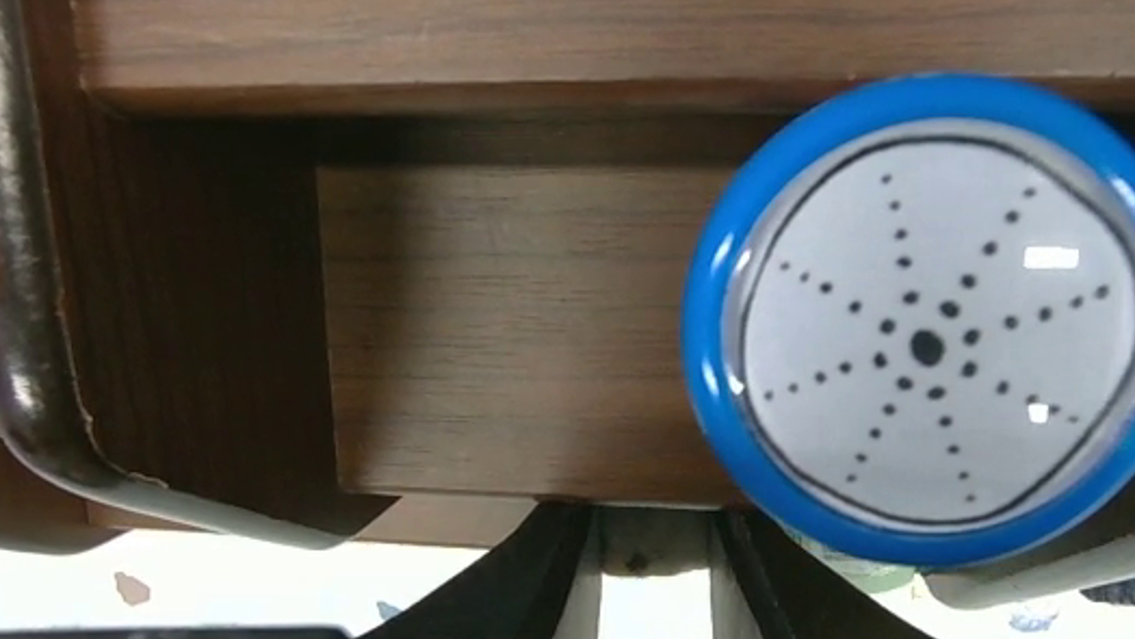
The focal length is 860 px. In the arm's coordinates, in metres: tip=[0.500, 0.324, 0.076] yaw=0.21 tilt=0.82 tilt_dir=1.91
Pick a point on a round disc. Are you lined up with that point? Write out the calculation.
Round disc: pixel (938, 317)
Where the gripper would land, going straight down: (654, 492)
Error right in the picture ≈ 0.031 m
Error up in the picture ≈ 0.029 m
Picture right, in the arm's axes = (cos(yaw), sin(yaw)) = (cos(0.21), sin(0.21)) = (0.978, 0.208)
Picture up, in the arm's axes = (-sin(yaw), cos(yaw)) = (-0.208, 0.978)
Move = error right × picture right + error up × picture up = 0.031 × (0.978, 0.208) + 0.029 × (-0.208, 0.978) = (0.024, 0.035) m
New position = tip + move = (0.500, 0.324) + (0.024, 0.035) = (0.524, 0.359) m
Length of the move = √(0.024² + 0.035²) = 0.042 m
Lined up (within 0.02 m)? 0.042 ≥ 0.02, so no
